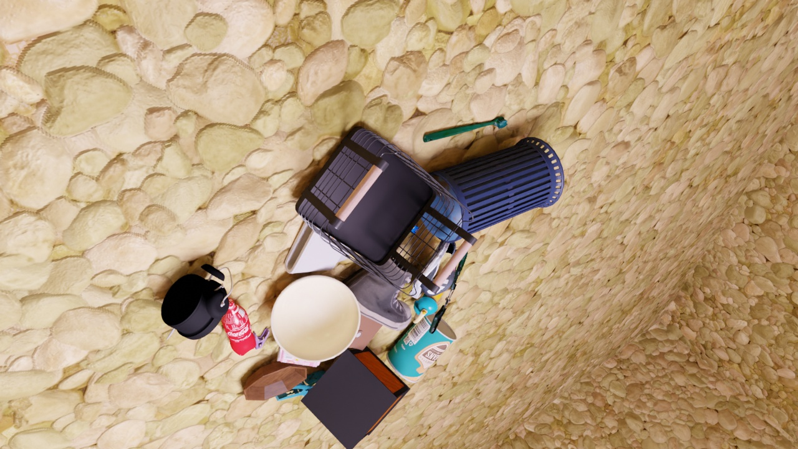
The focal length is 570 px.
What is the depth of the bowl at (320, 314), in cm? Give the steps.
Opposite edges: (270, 319), (360, 319)
True size across the view ≈ 15.7 cm
Apparent size = 360 - 270 = 90 px
Distance from the camera = focal length × true size / apparent size = 570 × 15.7 / 90 = 99.4 cm
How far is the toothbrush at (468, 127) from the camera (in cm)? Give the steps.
Opposite edges: (422, 140), (506, 120)
True size across the view ≈ 14.9 cm
Apparent size = √((506 - 422)² + (140 - 120)²) = 86 px
Distance from the camera = focal length × true size / apparent size = 570 × 14.9 / 86 = 98.8 cm
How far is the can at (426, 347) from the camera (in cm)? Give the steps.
Opposite edges: (445, 322), (396, 373)
True size across the view ≈ 16.9 cm
Apparent size = √((445 - 396)² + (373 - 322)²) = 71 px
Distance from the camera = focal length × true size / apparent size = 570 × 16.9 / 71 = 135.7 cm
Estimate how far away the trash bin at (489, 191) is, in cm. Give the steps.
Opposite edges: (454, 197), (559, 159)
True size across the view ≈ 20.3 cm
Apparent size = √((559 - 454)² + (197 - 159)²) = 112 px
Distance from the camera = focal length × true size / apparent size = 570 × 20.3 / 112 = 103.3 cm
